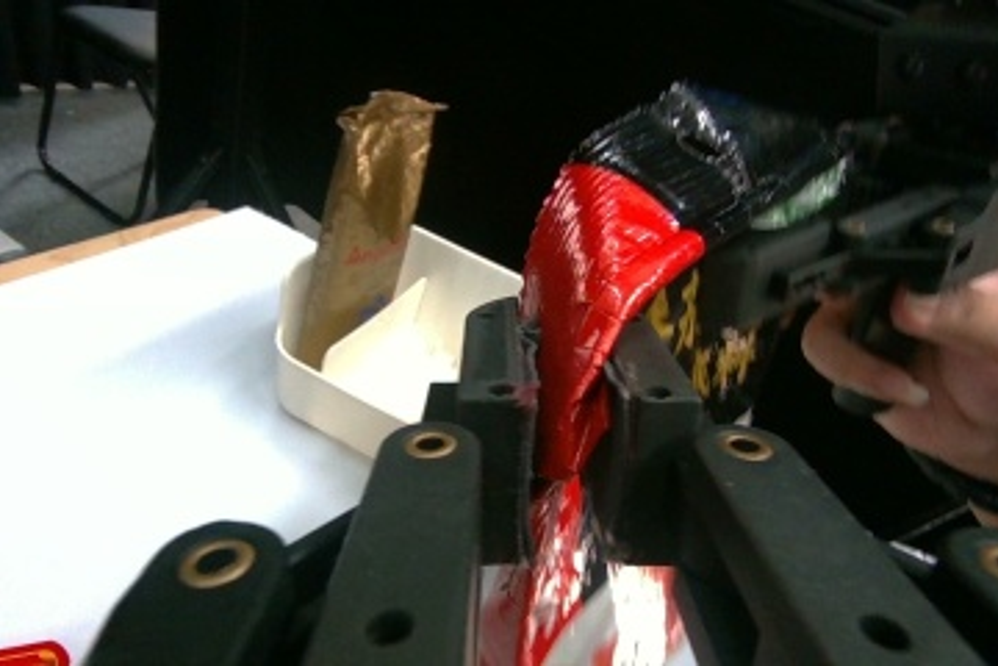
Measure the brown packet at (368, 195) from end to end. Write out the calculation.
Real size ≈ 15.8 cm
Endpoints: (326, 350), (396, 93)
Apparent size = √((396 - 326)² + (350 - 93)²) = 266 px
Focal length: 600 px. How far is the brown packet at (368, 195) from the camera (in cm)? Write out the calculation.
Distance = focal length × real size / apparent size = 600 × 15.8 / 266 = 35.6 cm
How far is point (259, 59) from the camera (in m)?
1.24
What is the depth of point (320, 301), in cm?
35.3
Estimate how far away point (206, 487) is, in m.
0.32
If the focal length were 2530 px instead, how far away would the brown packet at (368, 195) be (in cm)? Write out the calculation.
Distance = focal length × real size / apparent size = 2530 × 15.8 / 266 = 150.3 cm
